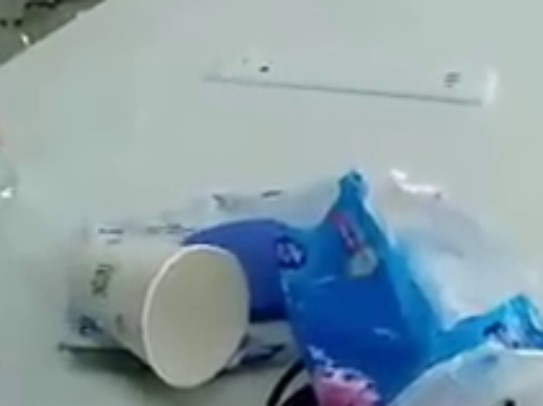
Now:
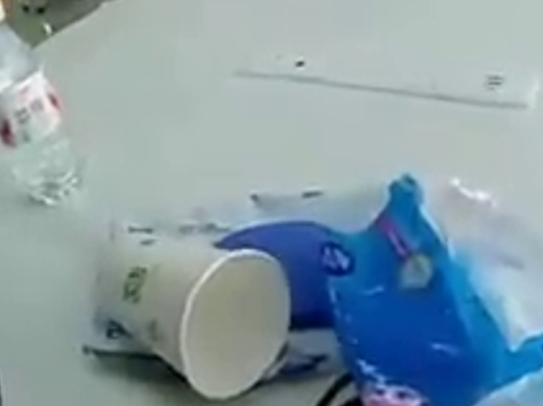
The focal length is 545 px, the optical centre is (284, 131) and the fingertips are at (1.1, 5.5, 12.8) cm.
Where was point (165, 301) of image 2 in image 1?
[128, 296]
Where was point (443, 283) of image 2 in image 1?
[386, 271]
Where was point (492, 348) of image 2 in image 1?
[427, 328]
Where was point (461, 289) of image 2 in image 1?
[400, 275]
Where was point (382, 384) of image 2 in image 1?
[330, 367]
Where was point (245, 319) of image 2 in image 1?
[204, 311]
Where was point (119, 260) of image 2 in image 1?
[89, 260]
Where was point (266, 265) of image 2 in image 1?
[222, 260]
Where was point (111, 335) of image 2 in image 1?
[85, 331]
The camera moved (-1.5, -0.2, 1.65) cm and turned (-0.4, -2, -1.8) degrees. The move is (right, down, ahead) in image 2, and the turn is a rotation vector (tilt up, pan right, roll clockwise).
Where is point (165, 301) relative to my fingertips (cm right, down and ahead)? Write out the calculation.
Match in image 1: (128, 296)
Lens distortion: too large to triangulate
Estimated depth ~ 22.7 cm
Right of the camera ~ -5.2 cm
Down from the camera ~ 7.5 cm
From the fingertips = (right, down, depth) - fingertips = (-5.2, 7.5, 22.7) - (1.1, 5.5, 12.8) = (-6.3, 2.0, 9.9) cm
Would closing now pinch that exact spot? no
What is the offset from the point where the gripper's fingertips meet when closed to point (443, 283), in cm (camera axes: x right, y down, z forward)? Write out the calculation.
Match in image 1: (386, 271)
Lens distortion: too large to triangulate
Estimated depth ~ 20.9 cm
Right of the camera ~ 6.5 cm
Down from the camera ~ 6.2 cm
From the fingertips = (right, down, depth) - fingertips = (6.5, 6.2, 20.9) - (1.1, 5.5, 12.8) = (5.4, 0.7, 8.1) cm
Would closing now pinch that exact spot? no
